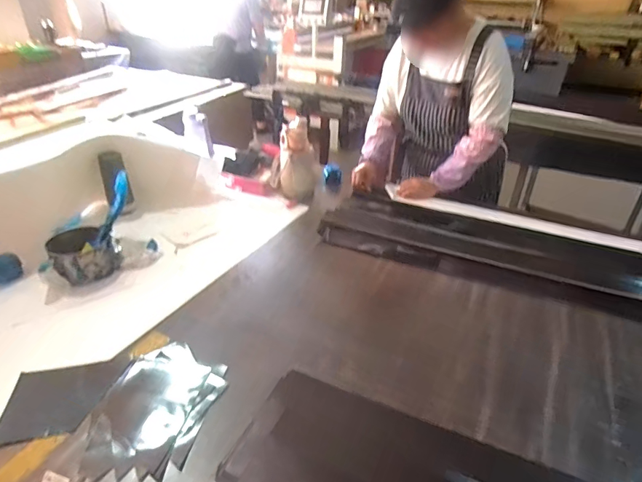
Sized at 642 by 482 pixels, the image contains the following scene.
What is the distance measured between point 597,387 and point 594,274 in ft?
1.28

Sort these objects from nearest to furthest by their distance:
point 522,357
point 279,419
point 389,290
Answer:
point 279,419 < point 522,357 < point 389,290

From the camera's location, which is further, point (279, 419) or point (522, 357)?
point (522, 357)

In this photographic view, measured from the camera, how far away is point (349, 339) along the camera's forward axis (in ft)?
2.81

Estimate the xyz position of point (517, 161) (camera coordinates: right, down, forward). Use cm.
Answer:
(88.9, -36.1, 192.5)

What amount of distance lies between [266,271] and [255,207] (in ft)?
1.04

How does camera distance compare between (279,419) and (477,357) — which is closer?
(279,419)

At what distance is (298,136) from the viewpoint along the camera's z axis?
51.90 inches

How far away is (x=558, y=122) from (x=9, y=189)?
226.5cm

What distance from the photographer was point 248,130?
9.266 ft

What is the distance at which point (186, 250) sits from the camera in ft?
3.79

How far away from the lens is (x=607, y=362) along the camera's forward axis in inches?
31.49

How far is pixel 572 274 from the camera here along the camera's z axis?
3.506 feet

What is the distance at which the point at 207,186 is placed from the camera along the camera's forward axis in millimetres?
1419

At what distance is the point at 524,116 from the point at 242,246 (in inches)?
68.27

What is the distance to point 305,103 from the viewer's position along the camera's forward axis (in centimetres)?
239.1

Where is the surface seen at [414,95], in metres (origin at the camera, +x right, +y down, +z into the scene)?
(0.306, -0.478, 1.391)

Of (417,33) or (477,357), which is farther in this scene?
(417,33)

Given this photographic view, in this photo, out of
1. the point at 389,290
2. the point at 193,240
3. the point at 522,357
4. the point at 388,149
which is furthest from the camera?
the point at 388,149

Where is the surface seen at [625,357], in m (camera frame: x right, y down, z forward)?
(0.586, 0.223, 0.817)

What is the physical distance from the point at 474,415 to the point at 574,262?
0.59 metres

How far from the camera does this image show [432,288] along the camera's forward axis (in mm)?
1005

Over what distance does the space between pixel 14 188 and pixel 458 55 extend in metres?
1.31
